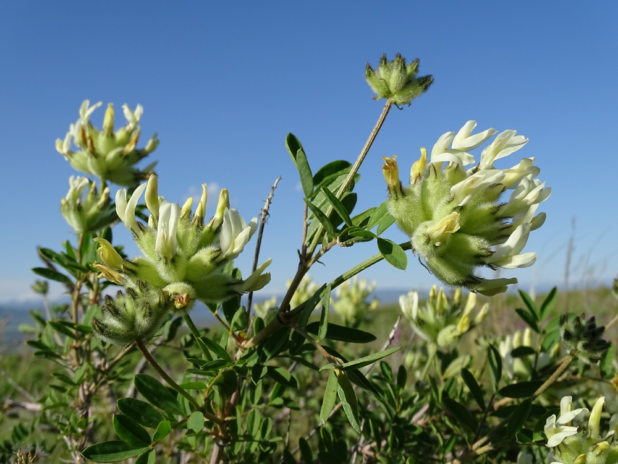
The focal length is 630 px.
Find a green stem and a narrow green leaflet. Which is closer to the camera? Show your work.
Green stem: pixel (299, 310), depth ≈ 14.8 cm
Narrow green leaflet: pixel (361, 360), depth ≈ 12.5 cm
Compare the depths: 12.5 < 14.8
Answer: narrow green leaflet
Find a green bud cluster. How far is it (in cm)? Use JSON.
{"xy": [178, 255], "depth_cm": 14.1}
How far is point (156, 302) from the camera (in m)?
0.133
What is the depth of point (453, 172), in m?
0.144
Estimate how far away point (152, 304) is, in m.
0.132
